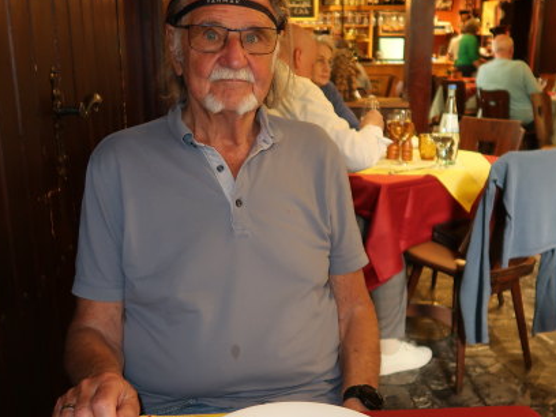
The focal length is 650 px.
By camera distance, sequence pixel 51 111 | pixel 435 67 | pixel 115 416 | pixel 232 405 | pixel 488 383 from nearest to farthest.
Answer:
1. pixel 115 416
2. pixel 232 405
3. pixel 51 111
4. pixel 488 383
5. pixel 435 67

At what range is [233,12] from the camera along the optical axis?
59.5 inches

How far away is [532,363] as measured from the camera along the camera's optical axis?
3068mm

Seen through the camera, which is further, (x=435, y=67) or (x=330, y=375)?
(x=435, y=67)

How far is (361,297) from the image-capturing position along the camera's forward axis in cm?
153

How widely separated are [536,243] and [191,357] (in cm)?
194

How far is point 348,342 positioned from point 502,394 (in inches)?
65.2

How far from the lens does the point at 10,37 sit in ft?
5.08

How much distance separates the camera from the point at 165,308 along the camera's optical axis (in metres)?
1.35

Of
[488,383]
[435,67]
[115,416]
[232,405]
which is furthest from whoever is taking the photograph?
[435,67]

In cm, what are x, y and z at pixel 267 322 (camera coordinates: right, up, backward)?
(-2, -24, -135)

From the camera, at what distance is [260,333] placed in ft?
4.42

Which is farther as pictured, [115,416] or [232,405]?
[232,405]

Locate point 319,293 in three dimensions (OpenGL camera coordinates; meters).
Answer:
(0.09, -0.19, -1.45)

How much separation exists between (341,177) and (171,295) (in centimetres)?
50

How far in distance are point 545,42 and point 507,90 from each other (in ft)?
18.0

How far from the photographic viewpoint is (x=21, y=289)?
5.37ft

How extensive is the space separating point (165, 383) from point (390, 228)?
176cm

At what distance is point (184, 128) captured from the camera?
1.47 meters

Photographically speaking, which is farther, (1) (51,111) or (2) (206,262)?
(1) (51,111)

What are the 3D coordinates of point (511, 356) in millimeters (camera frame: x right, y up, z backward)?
(1164, -736, -3183)

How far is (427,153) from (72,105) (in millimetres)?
2026

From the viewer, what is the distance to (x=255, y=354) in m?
1.34
